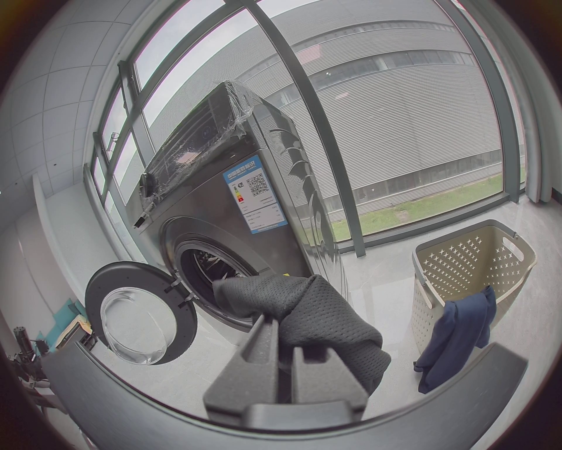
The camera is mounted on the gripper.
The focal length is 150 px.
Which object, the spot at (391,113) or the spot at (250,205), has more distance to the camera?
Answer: the spot at (391,113)
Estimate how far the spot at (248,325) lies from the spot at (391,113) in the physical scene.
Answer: roughly 49.0 inches
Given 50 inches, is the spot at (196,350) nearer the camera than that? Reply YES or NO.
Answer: YES
